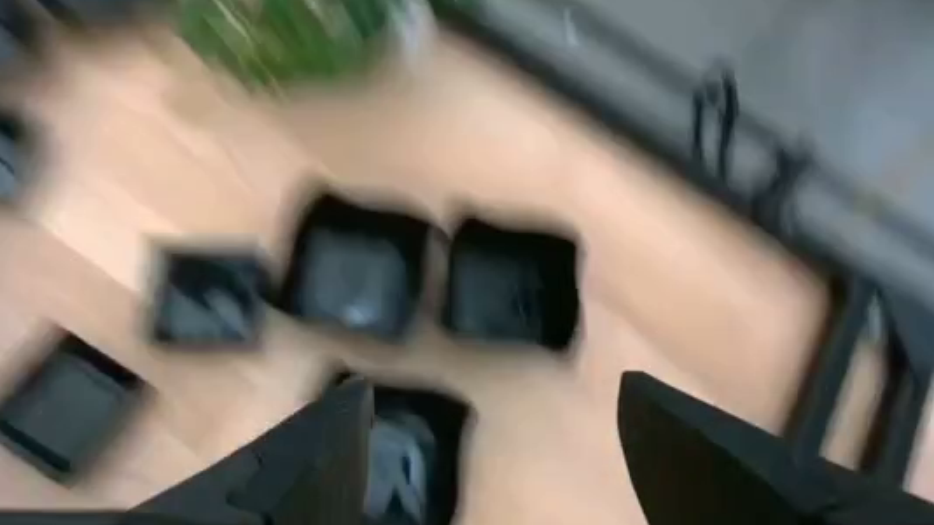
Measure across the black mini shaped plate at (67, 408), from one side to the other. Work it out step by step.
True size ≈ 5.6 cm
Edges: (28, 374), (106, 442)
Size in pixels = √((106 - 28)² + (442 - 374)²) = 103 px
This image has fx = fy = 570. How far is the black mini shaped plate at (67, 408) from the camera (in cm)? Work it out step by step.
Depth = focal length · true size / size in pixels = 570 · 5.6 / 103 = 31.0 cm
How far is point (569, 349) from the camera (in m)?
0.370
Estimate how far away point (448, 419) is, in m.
0.338
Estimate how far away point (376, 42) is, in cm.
35.9
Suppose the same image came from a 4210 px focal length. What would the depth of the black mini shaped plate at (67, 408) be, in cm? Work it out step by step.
Depth = focal length · true size / size in pixels = 4210 · 5.6 / 103 = 228.9 cm
